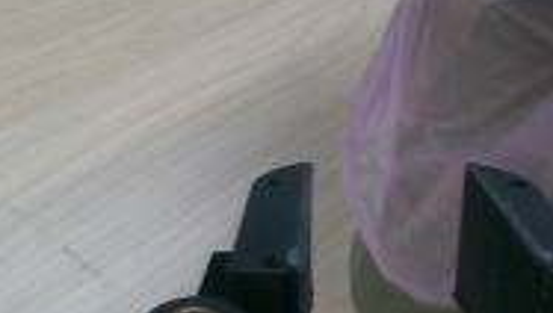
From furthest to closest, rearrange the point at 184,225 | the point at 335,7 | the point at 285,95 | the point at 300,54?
the point at 335,7, the point at 300,54, the point at 285,95, the point at 184,225

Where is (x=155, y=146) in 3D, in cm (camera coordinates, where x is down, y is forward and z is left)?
(-0.4, 29.0, 5.3)

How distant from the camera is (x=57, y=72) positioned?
0.310 metres

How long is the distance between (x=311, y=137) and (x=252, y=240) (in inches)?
9.49

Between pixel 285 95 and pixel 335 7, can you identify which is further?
pixel 335 7

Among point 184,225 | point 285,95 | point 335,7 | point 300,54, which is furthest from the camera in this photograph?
point 335,7

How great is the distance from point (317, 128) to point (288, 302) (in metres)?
0.255

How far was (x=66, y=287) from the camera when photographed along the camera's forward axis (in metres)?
0.229

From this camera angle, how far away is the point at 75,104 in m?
0.298

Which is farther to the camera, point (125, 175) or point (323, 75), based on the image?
point (323, 75)

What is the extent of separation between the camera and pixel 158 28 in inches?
14.09

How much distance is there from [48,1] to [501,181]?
0.310m

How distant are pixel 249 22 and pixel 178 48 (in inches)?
2.19

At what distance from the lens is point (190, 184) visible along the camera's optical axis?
0.279 meters

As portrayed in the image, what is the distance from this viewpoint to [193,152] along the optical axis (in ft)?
0.965

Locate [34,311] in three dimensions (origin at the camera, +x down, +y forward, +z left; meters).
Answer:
(0.052, 0.219, 0.080)

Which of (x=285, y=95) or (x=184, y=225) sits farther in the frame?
(x=285, y=95)

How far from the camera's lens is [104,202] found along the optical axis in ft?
0.855

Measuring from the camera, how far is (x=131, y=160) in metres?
0.281

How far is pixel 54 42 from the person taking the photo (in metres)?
0.326

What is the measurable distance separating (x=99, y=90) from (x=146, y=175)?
5.8 centimetres

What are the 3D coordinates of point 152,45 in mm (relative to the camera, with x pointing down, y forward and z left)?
(-58, 345, 64)
